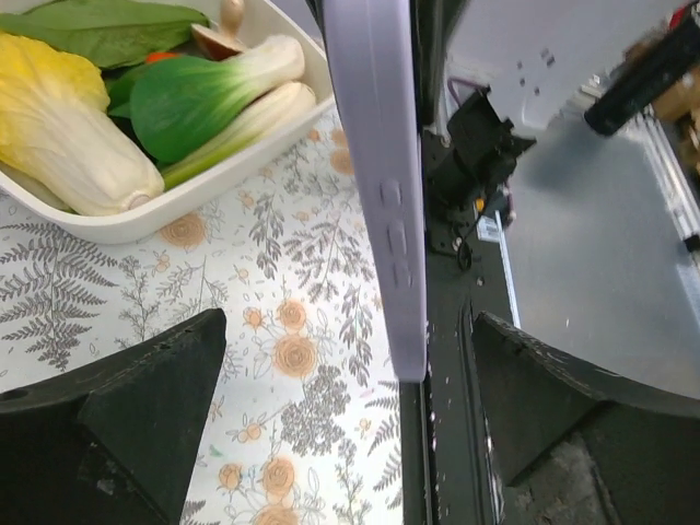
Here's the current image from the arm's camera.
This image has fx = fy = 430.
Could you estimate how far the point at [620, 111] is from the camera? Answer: About 73.6 centimeters from the camera.
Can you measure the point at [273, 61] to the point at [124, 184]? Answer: They're about 24.0 centimeters apart.
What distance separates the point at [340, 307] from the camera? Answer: The camera is 45.0 centimeters from the point at [340, 307].
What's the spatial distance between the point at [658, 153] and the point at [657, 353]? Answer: The distance is about 46.5 centimeters.
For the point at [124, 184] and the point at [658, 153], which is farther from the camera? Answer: The point at [658, 153] sits farther back.
